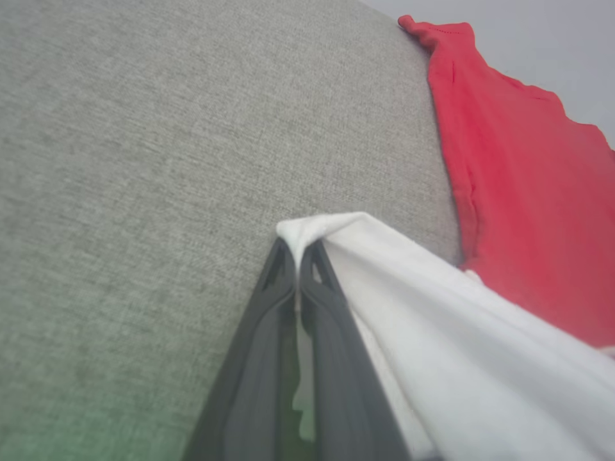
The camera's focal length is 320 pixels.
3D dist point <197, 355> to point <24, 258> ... 0.053 m
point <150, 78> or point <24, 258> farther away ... Point <150, 78>
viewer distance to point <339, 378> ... 0.062 m
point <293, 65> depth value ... 0.161 m
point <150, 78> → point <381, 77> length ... 0.133 m
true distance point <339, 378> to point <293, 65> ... 0.153 m
